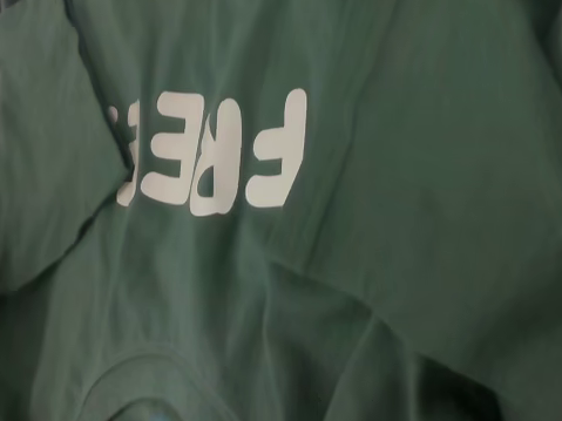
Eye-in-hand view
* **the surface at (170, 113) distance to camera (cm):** 34.4
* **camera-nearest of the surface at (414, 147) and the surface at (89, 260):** surface at (414, 147)
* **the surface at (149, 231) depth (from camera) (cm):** 34.9
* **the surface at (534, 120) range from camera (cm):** 19.0
